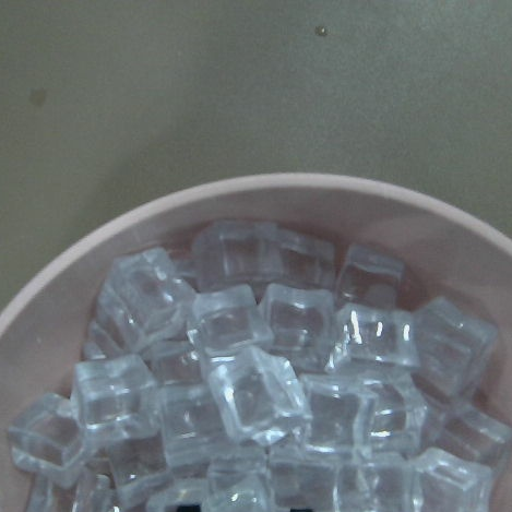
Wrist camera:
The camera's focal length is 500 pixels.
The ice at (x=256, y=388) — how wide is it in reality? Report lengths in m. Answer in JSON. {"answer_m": 0.027}
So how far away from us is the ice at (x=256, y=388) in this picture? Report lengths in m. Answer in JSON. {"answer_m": 0.163}
